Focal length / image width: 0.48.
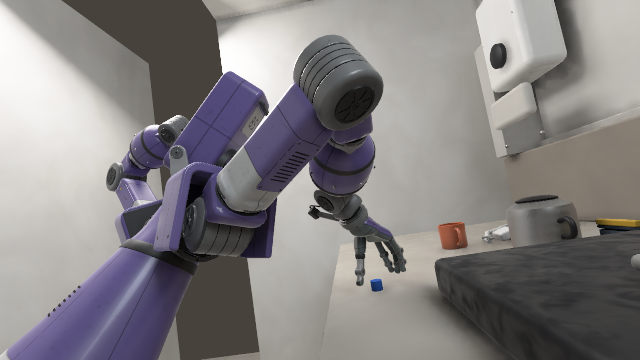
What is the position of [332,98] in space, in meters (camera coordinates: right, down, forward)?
(0.015, -0.095, 0.367)

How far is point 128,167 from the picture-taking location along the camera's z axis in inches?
37.52

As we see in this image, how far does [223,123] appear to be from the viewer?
67.9 cm

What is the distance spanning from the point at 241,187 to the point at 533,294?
1.236 ft

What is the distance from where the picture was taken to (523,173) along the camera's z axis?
156.9 centimetres

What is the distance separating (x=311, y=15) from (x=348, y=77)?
6.543 ft

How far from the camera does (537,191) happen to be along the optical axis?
1479 millimetres

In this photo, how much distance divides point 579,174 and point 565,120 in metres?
0.350

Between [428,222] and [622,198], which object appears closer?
[622,198]

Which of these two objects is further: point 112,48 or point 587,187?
point 112,48

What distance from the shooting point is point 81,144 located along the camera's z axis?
169.1cm

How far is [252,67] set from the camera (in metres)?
2.099

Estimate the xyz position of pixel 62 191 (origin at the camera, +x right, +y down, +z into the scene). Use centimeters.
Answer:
(-124.5, 5.6, 153.0)

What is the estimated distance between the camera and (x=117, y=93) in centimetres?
204.8

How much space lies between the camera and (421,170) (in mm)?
1943

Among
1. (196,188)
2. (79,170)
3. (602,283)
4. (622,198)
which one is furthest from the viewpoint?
(79,170)

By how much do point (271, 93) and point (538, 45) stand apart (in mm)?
1439

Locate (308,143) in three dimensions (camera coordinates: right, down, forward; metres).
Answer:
(-0.015, -0.049, 0.425)

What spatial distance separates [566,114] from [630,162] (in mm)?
506

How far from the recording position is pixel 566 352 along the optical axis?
24.3 centimetres

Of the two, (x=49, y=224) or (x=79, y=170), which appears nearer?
(x=49, y=224)

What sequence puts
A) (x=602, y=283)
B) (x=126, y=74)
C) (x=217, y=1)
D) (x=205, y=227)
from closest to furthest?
1. (x=602, y=283)
2. (x=205, y=227)
3. (x=217, y=1)
4. (x=126, y=74)

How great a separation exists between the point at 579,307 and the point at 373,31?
2.065 metres
